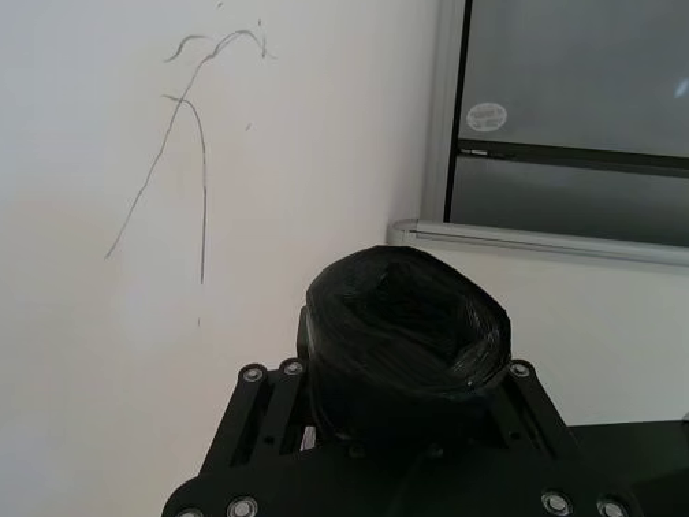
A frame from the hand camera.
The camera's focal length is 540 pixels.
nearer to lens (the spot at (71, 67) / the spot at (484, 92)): The spot at (71, 67).
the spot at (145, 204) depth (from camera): 26 cm.
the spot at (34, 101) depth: 20 cm.
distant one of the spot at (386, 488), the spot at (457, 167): The spot at (457, 167).
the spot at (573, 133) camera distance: 101 cm.
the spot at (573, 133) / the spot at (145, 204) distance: 94 cm.
